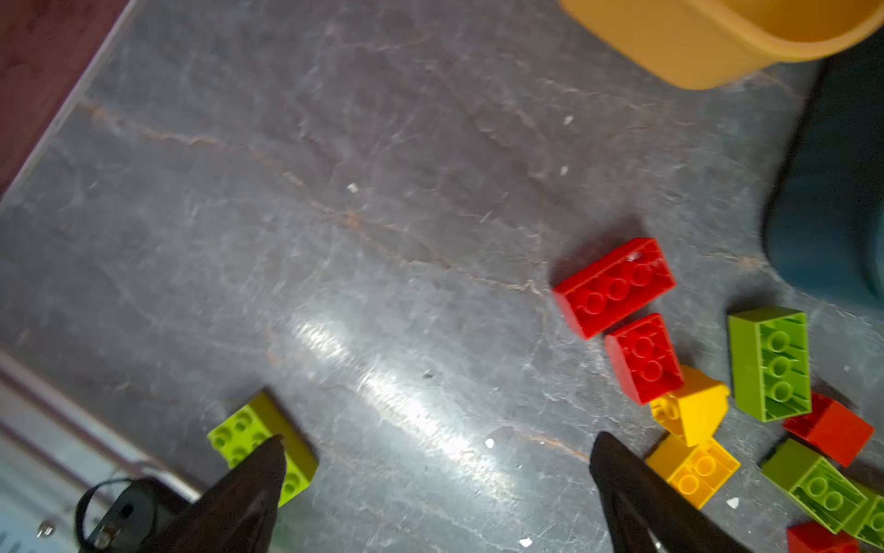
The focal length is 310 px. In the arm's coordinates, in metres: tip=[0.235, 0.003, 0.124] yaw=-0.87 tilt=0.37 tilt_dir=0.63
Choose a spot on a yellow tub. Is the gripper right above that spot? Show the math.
Yellow tub: pixel (701, 43)
Spot straight below the gripper: (430, 335)
Offset right in the picture ≈ 0.129 m
Offset up in the picture ≈ 0.149 m
Picture right, in the arm's axes = (cos(yaw), sin(yaw)) = (cos(-0.87), sin(-0.87)) = (0.645, -0.764)
Picture up, in the arm's axes = (-sin(yaw), cos(yaw)) = (0.764, 0.645)
Move = offset right × picture right + offset up × picture up = 0.129 × (0.645, -0.764) + 0.149 × (0.764, 0.645) = (0.197, -0.002) m
Goal = tip + move = (0.235, 0.003) + (0.197, -0.002) = (0.432, 0.001) m
Length of the move = √(0.197² + (-0.002)²) = 0.197 m
Lined up (within 0.02 m)? 0.197 ≥ 0.02, so no
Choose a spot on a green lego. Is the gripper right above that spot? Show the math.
Green lego: pixel (769, 331)
Spot straight below the gripper: (430, 335)
Offset right in the picture ≈ 0.218 m
Offset up in the picture ≈ 0.006 m
Picture right, in the arm's axes = (cos(yaw), sin(yaw)) = (cos(-0.87), sin(-0.87)) = (0.645, -0.764)
Picture up, in the arm's axes = (-sin(yaw), cos(yaw)) = (0.764, 0.645)
Move = offset right × picture right + offset up × picture up = 0.218 × (0.645, -0.764) + 0.006 × (0.764, 0.645) = (0.145, -0.163) m
Goal = tip + move = (0.235, 0.003) + (0.145, -0.163) = (0.380, -0.160) m
Length of the move = √(0.145² + (-0.163)²) = 0.218 m
Lined up (within 0.02 m)? 0.218 ≥ 0.02, so no
